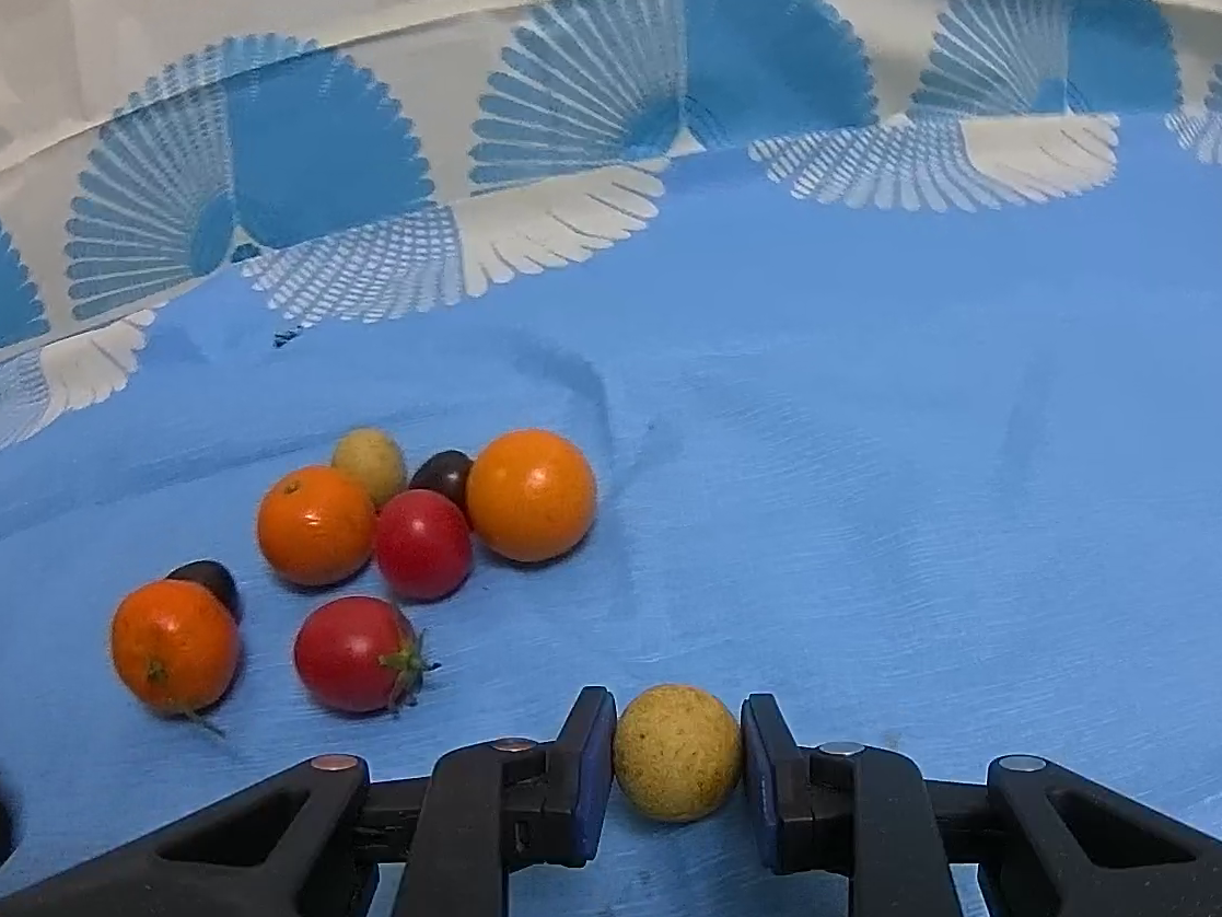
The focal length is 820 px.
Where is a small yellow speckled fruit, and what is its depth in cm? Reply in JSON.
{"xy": [678, 743], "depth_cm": 13.0}
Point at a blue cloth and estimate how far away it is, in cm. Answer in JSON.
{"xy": [1171, 482], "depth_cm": 21.7}
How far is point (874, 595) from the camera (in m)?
0.202
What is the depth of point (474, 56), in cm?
44.2
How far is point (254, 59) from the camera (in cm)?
41.1
